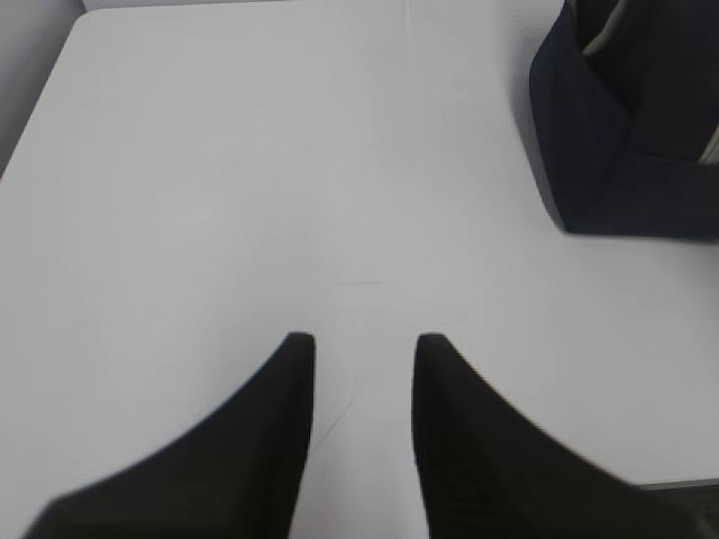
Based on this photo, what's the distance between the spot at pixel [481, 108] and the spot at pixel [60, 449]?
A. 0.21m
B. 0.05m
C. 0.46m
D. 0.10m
C. 0.46m
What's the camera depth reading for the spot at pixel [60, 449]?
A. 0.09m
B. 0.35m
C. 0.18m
B. 0.35m
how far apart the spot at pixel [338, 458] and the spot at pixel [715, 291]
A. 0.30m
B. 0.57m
A. 0.30m
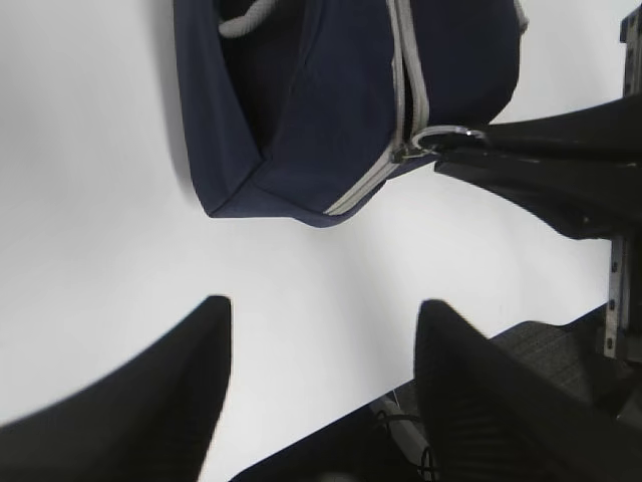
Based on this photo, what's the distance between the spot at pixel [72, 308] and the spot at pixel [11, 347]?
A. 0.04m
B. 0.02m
A. 0.04m
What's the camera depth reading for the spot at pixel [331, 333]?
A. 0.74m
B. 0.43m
B. 0.43m
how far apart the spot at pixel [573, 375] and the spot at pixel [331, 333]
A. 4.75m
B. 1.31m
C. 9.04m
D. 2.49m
B. 1.31m
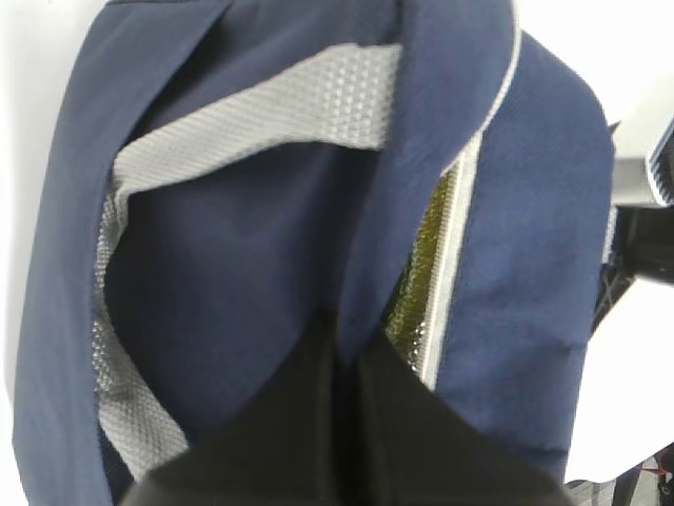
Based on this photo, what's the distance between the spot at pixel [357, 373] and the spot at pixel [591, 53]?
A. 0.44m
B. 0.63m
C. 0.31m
A. 0.44m
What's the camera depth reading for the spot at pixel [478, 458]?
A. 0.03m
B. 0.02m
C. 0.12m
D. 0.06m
D. 0.06m
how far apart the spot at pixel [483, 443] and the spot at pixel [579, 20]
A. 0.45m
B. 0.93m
A. 0.45m
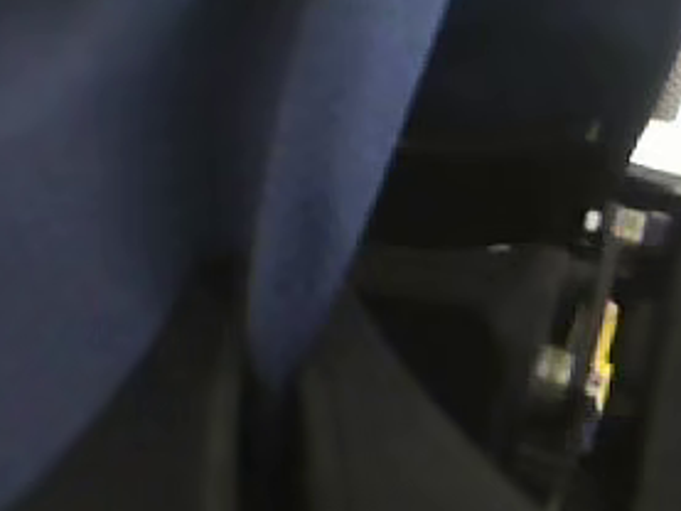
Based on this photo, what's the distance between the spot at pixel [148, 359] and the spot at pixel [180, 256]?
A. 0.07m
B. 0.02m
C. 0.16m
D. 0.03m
D. 0.03m
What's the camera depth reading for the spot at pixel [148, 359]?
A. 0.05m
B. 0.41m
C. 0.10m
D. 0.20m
C. 0.10m
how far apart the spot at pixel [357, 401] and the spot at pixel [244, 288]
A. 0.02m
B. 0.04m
A. 0.02m
